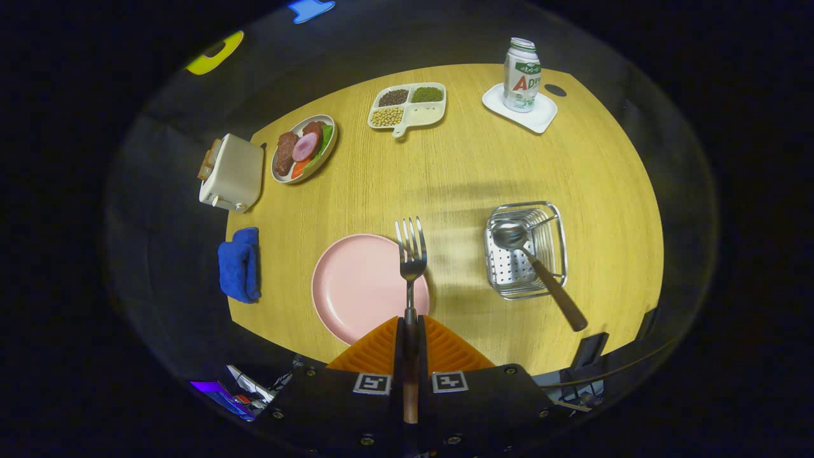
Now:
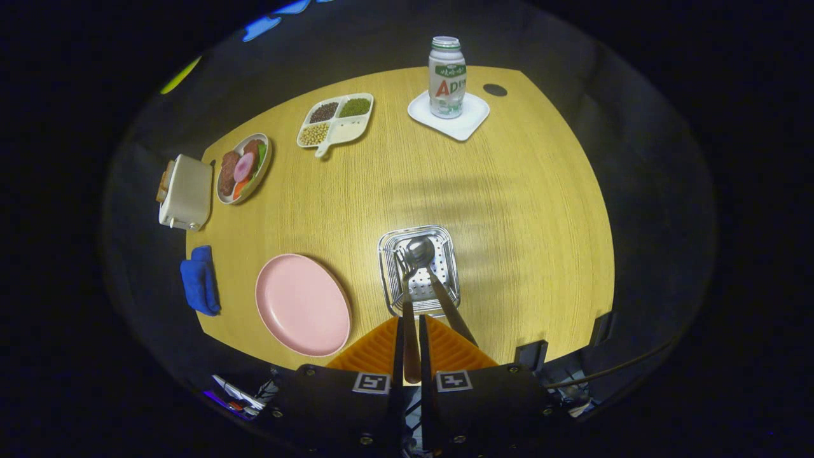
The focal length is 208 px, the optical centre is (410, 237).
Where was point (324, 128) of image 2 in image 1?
[397, 111]
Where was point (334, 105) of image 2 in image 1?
[404, 92]
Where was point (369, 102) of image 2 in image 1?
[441, 90]
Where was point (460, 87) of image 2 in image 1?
[536, 84]
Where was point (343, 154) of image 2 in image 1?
[420, 137]
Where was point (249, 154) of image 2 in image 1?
[311, 134]
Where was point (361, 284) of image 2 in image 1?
[442, 269]
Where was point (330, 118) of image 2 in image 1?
[402, 103]
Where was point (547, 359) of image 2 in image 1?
[604, 351]
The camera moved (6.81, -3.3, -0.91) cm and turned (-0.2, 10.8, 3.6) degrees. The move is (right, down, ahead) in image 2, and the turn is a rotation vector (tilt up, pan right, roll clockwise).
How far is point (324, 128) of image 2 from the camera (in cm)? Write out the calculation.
Match in image 1: (397, 111)
Lens distortion: too large to triangulate
Depth by eye ≈ 35.1 cm
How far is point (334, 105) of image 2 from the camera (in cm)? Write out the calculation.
Match in image 1: (404, 92)
Lens distortion: too large to triangulate
Depth by eye ≈ 36.7 cm
